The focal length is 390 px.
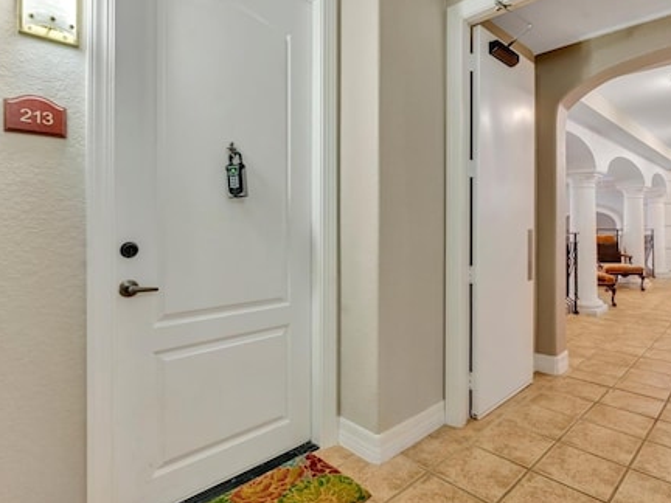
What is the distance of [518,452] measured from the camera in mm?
1965

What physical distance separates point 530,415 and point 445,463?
78 cm

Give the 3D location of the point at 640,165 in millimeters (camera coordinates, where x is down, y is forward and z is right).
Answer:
(-1615, 6460, 5735)

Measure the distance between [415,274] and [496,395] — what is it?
105cm

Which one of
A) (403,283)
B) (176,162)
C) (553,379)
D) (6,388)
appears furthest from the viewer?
(553,379)

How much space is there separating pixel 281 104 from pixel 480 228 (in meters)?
1.32

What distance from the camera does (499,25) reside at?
2459 millimetres

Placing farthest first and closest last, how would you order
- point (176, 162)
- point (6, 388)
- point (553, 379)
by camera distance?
point (553, 379) → point (176, 162) → point (6, 388)

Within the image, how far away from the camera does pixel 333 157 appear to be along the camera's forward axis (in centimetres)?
210

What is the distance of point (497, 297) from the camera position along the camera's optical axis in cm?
242

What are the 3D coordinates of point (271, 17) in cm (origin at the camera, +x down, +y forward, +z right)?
(-116, 194, -30)

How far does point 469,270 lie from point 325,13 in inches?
64.9

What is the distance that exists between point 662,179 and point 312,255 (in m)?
9.62

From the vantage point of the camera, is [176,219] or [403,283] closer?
[176,219]

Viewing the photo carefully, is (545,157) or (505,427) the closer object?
(505,427)

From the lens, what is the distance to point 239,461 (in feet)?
6.47

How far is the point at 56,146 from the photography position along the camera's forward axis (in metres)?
1.44

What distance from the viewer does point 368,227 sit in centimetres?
198

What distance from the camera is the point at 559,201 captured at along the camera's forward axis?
3000 mm

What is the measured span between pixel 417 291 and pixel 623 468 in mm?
1306

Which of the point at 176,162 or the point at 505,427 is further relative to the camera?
the point at 505,427

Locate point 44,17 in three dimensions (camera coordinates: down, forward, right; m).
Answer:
(-0.75, 1.37, -0.91)

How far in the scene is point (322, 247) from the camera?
2105mm
